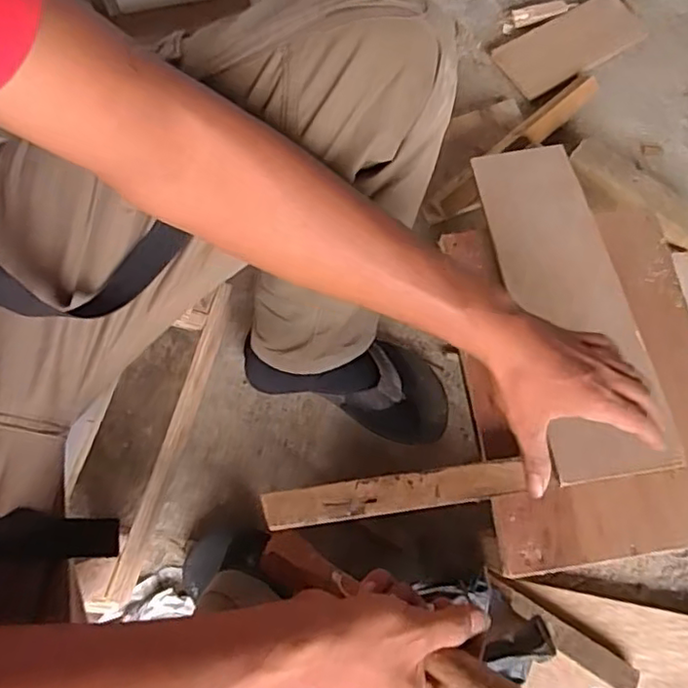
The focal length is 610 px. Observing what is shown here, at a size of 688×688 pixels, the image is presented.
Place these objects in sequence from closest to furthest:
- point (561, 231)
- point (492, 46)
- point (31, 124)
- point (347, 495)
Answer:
point (31, 124) < point (347, 495) < point (561, 231) < point (492, 46)

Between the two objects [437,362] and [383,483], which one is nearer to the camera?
[383,483]

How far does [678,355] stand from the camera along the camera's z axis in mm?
582

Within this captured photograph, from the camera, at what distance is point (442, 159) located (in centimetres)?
85.5

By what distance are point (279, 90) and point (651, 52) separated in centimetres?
81.1

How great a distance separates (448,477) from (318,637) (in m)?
0.21

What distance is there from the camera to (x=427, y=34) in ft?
1.22

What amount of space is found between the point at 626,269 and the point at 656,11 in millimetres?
620

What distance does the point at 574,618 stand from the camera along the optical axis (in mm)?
720

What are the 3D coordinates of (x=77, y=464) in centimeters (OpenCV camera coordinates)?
(-22.6, 10.0, 54.3)

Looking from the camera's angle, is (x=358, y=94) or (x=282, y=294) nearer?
(x=358, y=94)

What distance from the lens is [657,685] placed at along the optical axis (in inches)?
27.70

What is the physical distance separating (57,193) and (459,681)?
401 millimetres

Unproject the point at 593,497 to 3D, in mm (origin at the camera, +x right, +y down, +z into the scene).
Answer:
(222, 134, 553)

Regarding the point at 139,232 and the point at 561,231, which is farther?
the point at 561,231

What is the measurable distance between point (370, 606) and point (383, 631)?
16mm

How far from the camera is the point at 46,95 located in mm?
252

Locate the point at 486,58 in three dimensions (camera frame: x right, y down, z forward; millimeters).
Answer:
(224, -447, 906)

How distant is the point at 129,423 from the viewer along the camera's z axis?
801 millimetres

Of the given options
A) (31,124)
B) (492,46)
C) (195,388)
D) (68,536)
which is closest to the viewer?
(31,124)

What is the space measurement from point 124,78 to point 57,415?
23.3cm

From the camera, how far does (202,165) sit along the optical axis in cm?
30.8

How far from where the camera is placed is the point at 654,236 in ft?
1.94
